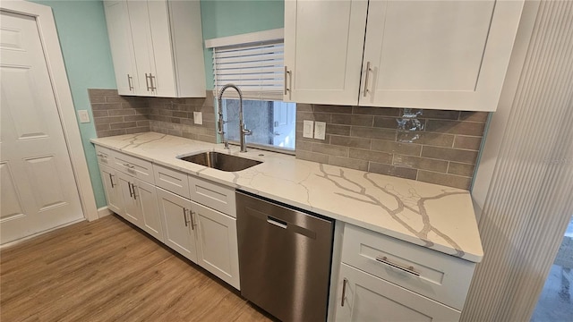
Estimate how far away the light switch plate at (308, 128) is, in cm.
172.7
